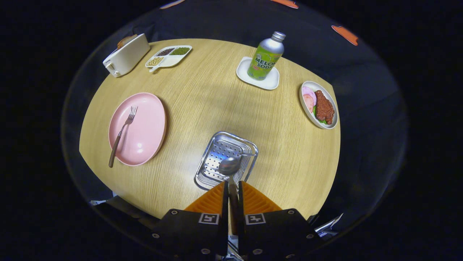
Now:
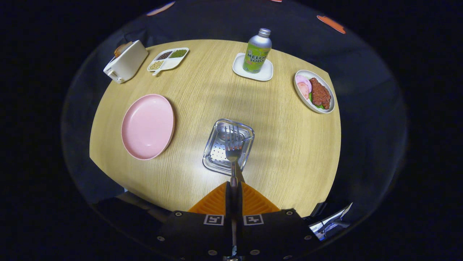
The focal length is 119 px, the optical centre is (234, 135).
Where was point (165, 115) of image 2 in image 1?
[156, 118]
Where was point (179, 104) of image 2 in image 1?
[173, 107]
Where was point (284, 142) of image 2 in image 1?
[284, 157]
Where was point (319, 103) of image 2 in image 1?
[323, 118]
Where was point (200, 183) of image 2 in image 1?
[191, 196]
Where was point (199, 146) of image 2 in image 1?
[191, 157]
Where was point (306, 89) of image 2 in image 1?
[311, 102]
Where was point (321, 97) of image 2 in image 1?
[325, 111]
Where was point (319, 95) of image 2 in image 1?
[323, 110]
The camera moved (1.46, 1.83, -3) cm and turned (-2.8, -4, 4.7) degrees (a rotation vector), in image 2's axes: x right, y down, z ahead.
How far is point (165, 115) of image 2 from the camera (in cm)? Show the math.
In image 1: (156, 118)
Lens distortion: too large to triangulate
Depth by eye ≈ 27.8 cm
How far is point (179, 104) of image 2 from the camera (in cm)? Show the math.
In image 1: (173, 107)
Lens distortion: too large to triangulate
Depth by eye ≈ 29.8 cm
